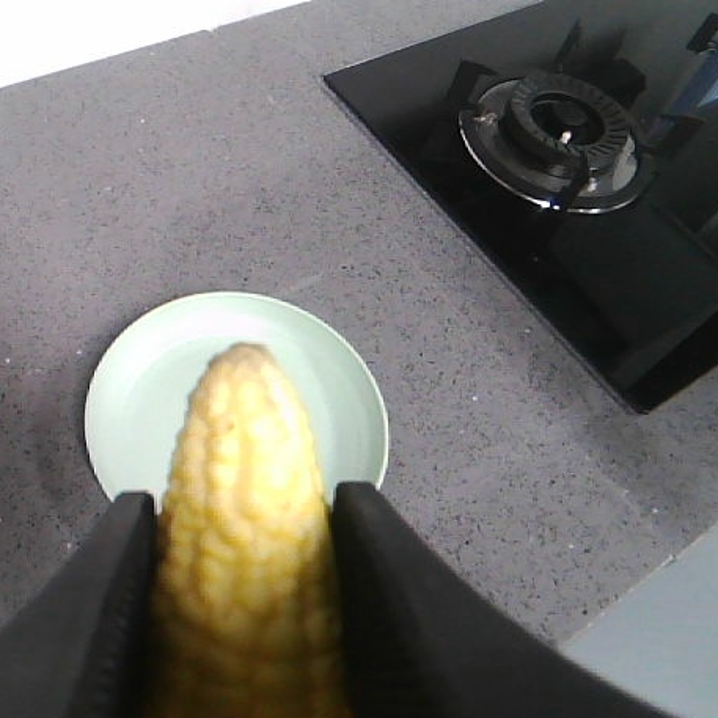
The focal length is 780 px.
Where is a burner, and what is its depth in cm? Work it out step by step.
Location: (549, 134)
Endpoints: (477, 101), (644, 185)
Size in the image = sqrt((644 - 477)**2 + (185 - 101)**2) = 187 px
Actual size ~ 16.4 cm
Distance from the camera = focal length * actual size / size in the image = 780 * 16.4 / 187 = 68.4 cm
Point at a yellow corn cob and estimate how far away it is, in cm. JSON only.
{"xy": [245, 660], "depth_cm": 10.1}
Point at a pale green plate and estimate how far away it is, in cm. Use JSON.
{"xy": [146, 376], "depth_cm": 52.1}
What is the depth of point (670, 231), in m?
0.681
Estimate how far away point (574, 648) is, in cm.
47.7
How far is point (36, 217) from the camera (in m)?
0.594
